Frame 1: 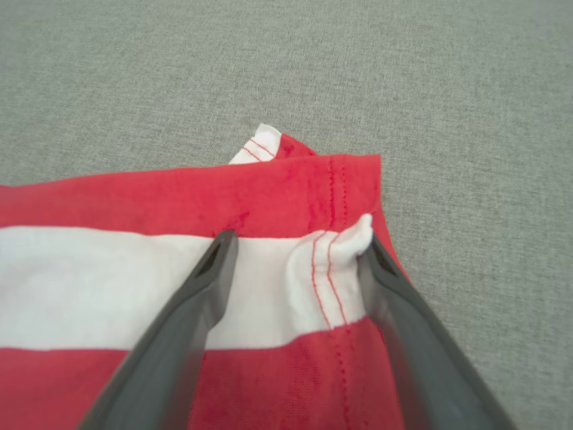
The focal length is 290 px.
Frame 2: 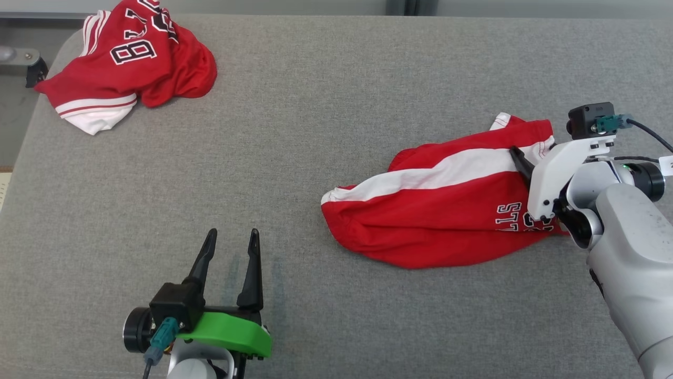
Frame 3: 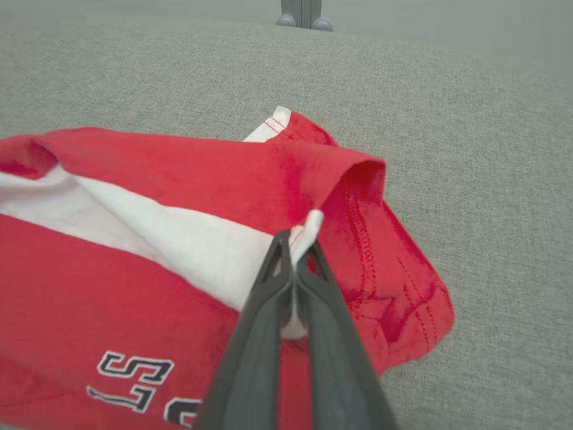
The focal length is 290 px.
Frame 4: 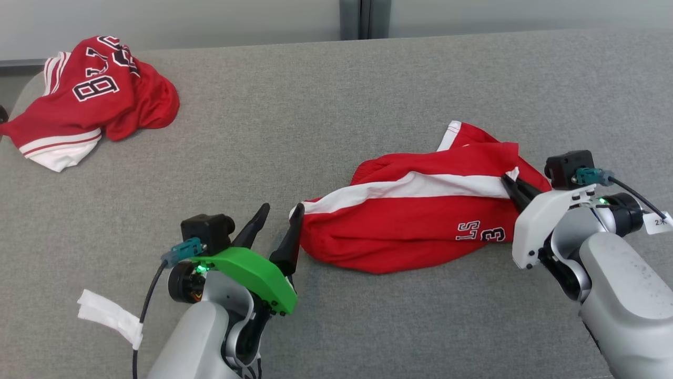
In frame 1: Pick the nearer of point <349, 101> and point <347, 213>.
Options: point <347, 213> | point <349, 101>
point <347, 213>

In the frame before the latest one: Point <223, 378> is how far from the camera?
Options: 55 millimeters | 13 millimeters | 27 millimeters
55 millimeters

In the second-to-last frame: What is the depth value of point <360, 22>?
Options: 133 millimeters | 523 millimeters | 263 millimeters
523 millimeters

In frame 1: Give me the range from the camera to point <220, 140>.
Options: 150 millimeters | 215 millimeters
150 millimeters

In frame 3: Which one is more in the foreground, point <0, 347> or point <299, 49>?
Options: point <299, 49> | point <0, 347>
point <0, 347>

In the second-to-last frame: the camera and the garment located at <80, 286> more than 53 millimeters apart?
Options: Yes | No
Yes

